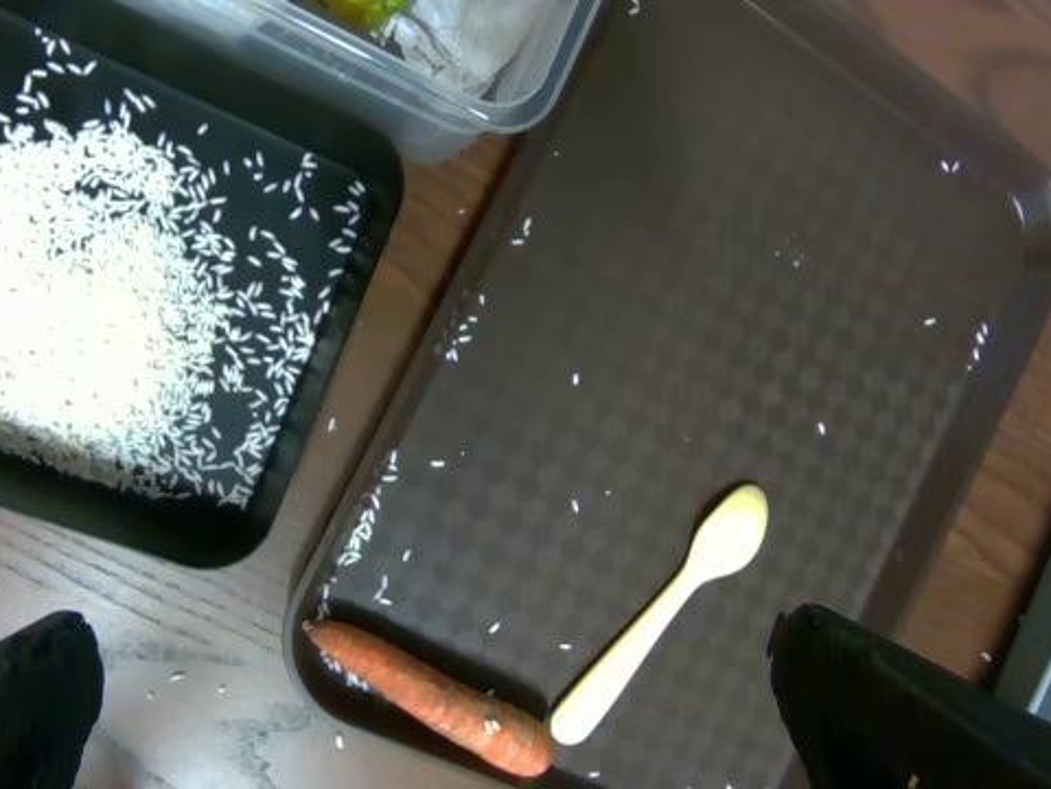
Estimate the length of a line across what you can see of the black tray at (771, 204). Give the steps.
Real size ≈ 38.3 cm
Edges: (541, 716), (883, 47)
Apparent size = √((883 − 541)² + (716 − 47)²) = 751 px
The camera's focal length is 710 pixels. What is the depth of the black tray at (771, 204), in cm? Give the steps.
Distance = focal length × real size / apparent size = 710 × 38.3 / 751 = 36.2 cm
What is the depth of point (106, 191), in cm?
29.5
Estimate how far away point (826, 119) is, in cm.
36.4
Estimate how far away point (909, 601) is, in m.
0.385
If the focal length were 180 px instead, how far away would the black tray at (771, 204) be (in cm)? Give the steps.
Distance = focal length × real size / apparent size = 180 × 38.3 / 751 = 9.2 cm
